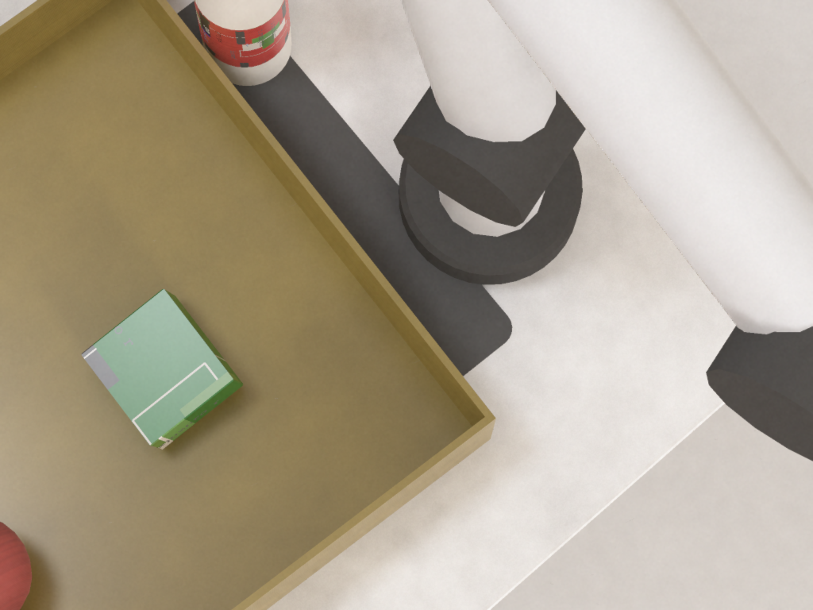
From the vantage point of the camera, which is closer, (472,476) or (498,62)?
(498,62)

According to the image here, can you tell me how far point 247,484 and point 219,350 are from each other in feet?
0.299

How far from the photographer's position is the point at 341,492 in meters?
1.696

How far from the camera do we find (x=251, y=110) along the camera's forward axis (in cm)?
167.9

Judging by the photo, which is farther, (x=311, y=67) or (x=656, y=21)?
(x=311, y=67)

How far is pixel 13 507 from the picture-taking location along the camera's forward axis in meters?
1.691

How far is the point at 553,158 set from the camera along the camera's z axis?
5.027 feet

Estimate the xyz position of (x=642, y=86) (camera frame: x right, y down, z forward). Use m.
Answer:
(0.110, -0.102, 1.207)

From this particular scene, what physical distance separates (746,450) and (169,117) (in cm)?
83.9

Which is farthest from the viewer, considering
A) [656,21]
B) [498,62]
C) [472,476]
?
[472,476]

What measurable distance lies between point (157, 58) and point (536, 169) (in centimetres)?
35.2

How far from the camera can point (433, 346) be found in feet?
5.398

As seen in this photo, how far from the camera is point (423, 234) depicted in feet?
5.582

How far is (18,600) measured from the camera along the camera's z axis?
64.07 inches

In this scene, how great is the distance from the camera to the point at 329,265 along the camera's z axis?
173.0 centimetres

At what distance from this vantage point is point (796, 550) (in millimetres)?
2373

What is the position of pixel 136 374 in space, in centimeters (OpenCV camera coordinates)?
(-17.4, 4.5, 167.3)

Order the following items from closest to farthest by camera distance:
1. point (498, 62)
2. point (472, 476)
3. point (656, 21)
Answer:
point (656, 21)
point (498, 62)
point (472, 476)

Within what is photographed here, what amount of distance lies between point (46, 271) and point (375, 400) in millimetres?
236

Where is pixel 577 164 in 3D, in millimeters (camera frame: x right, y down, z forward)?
(113, -93, 1716)

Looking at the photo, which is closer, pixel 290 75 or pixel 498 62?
pixel 498 62

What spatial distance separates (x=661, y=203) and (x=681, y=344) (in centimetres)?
49.1

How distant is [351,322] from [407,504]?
0.417 ft
